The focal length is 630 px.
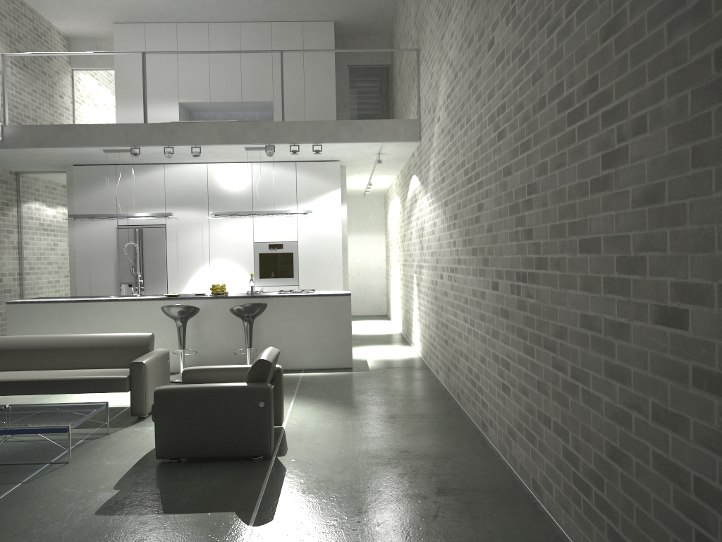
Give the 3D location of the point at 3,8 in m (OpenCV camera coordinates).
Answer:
(-5.80, -4.24, 10.13)

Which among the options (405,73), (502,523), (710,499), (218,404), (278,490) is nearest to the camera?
(710,499)

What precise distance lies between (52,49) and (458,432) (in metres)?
11.0

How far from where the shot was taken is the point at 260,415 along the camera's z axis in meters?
4.46

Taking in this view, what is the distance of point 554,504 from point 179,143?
6781 millimetres

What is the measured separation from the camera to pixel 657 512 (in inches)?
88.8

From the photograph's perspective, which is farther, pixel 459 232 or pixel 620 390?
pixel 459 232

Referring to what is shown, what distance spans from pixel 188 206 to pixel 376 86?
514cm

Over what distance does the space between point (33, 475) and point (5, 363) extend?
243 cm

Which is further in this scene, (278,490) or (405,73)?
(405,73)

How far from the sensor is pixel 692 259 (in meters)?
1.99

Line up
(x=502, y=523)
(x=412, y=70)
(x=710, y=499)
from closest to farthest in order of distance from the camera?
(x=710, y=499), (x=502, y=523), (x=412, y=70)

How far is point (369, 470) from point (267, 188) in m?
6.48

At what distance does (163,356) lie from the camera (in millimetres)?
6263

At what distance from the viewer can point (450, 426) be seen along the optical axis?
17.3 ft

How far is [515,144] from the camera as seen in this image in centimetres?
397

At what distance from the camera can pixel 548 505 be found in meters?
3.48

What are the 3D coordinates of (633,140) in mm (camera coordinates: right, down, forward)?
(1035, -497, 2374)

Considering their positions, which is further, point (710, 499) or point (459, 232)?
point (459, 232)

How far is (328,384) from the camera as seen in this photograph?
7152mm

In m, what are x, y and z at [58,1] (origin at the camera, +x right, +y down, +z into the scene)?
(-5.25, -4.68, 10.84)

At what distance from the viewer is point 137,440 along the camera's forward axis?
199 inches

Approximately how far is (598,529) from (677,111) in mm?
1825
